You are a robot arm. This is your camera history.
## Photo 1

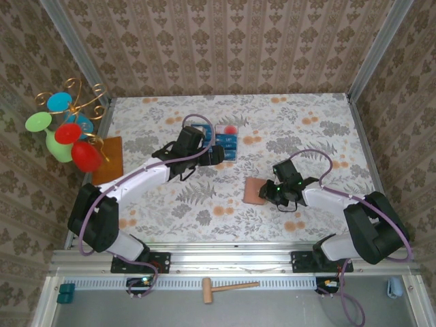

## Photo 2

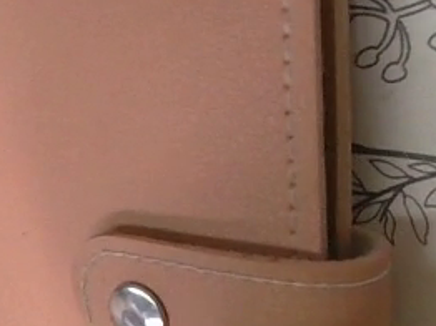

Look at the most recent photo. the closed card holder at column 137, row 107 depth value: 8.8 cm
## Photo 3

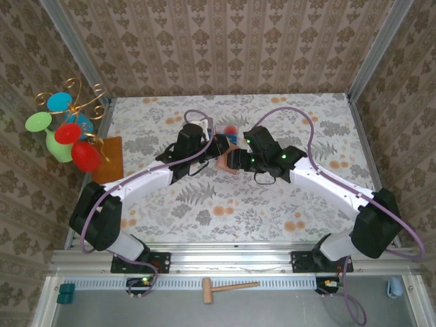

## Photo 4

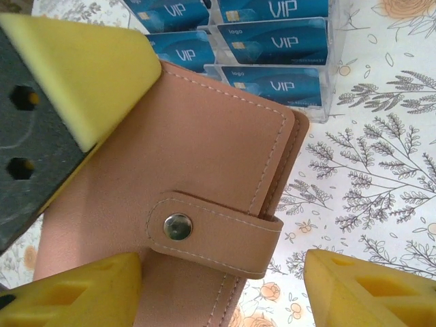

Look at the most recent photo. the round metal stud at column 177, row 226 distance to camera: 8.3 cm
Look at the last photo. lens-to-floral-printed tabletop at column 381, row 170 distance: 21.9 cm
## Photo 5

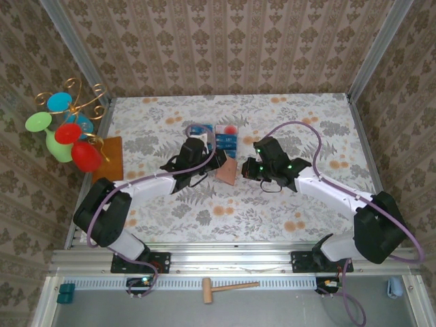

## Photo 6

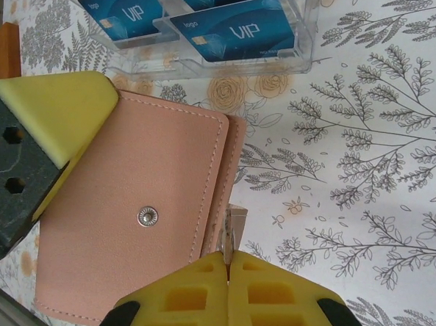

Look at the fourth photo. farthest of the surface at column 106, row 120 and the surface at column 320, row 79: the surface at column 320, row 79
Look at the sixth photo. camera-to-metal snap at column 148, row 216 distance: 12.4 cm
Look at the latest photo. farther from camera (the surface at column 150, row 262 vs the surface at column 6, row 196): the surface at column 150, row 262
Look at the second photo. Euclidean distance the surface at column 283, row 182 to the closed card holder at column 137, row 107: 2.3 cm
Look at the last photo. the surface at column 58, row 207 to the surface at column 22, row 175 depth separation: 2.4 cm
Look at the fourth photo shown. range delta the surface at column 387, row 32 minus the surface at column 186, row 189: 13.9 cm
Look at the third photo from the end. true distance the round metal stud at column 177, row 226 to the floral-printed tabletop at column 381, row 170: 20.1 cm
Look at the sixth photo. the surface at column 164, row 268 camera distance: 12.5 cm
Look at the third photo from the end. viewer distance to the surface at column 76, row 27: 6.8 cm
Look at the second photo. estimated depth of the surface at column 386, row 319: 7.9 cm
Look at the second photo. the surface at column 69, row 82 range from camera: 9.4 cm
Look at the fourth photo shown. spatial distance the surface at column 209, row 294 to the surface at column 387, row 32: 25.5 cm
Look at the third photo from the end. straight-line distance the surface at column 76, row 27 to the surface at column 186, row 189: 5.5 cm
